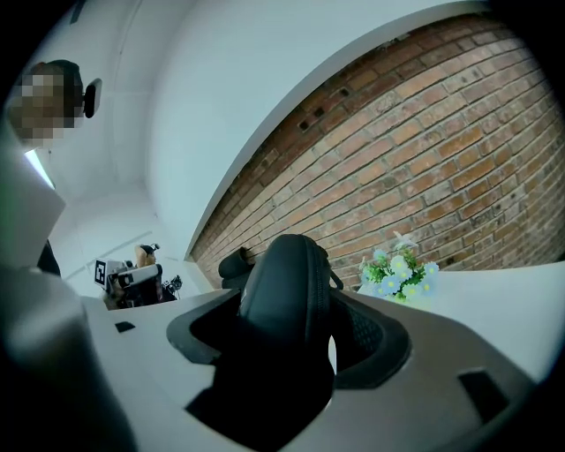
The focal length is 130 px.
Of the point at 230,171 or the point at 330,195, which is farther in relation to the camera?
the point at 230,171

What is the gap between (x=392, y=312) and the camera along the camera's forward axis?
0.053m

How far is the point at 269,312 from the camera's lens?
0.244 ft

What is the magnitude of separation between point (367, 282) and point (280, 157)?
0.572 metres

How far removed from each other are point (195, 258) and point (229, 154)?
6.263 feet

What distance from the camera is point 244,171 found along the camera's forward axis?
0.693 metres

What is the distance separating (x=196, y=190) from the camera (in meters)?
0.765

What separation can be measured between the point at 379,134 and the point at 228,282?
1.252 m

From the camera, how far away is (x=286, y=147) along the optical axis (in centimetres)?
52.5

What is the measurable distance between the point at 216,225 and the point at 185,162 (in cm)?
54.4

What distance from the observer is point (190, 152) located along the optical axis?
660mm

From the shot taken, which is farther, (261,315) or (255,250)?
(255,250)

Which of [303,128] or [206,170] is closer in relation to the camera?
[303,128]

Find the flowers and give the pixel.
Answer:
[398, 275]

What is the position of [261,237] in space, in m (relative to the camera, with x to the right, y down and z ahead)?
(-0.130, 0.073, 0.817)

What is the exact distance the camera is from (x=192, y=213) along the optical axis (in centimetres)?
91.3

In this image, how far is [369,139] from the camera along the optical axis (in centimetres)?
36.1

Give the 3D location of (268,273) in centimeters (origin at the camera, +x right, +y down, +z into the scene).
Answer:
(-1.0, 3.4, 9.1)
